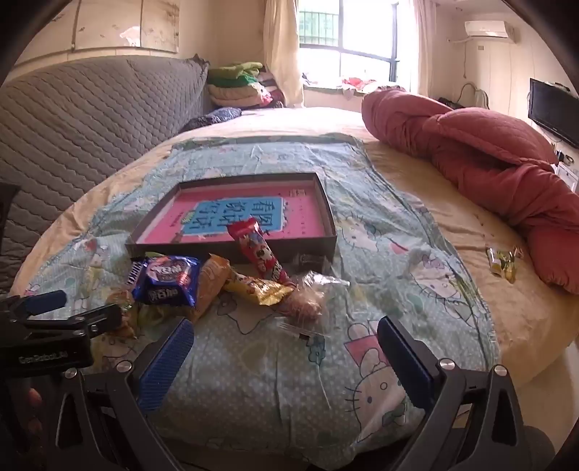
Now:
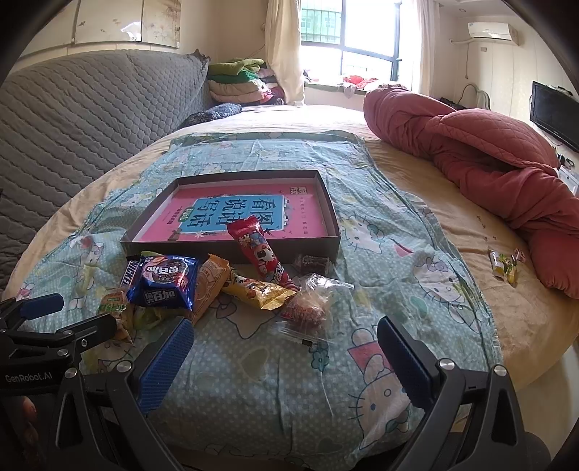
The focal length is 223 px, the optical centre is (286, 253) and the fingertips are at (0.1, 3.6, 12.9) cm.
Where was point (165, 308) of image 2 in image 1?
[168, 306]
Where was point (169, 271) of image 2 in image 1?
[172, 271]
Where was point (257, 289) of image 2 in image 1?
[256, 286]
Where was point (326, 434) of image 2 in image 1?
[323, 426]
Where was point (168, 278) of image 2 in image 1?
[171, 277]
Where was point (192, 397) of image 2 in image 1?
[194, 390]
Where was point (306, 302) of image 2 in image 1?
[303, 298]
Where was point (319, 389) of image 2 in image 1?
[316, 382]
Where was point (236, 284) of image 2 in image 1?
[236, 282]
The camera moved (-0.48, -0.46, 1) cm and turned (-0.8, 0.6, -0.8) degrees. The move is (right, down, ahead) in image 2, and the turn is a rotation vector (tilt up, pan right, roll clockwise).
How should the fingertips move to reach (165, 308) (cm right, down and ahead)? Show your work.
In image 1: (168, 306)
Lens distortion: too large to triangulate
Depth ≈ 18.9 cm
Right of the camera ≈ -11.8 cm
Down from the camera ≈ 5.3 cm
Offset = (right, down, depth) - fingertips = (-11.8, 5.3, 18.9) - (0.1, 3.6, 12.9) = (-11.9, 1.7, 6.0) cm
Between the fingers? no
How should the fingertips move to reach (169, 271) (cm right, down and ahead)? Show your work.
In image 1: (172, 271)
Lens distortion: too large to triangulate
Depth ≈ 19.8 cm
Right of the camera ≈ -11.6 cm
Down from the camera ≈ 1.8 cm
Offset = (right, down, depth) - fingertips = (-11.6, 1.8, 19.8) - (0.1, 3.6, 12.9) = (-11.7, -1.8, 6.9) cm
Between the fingers? no
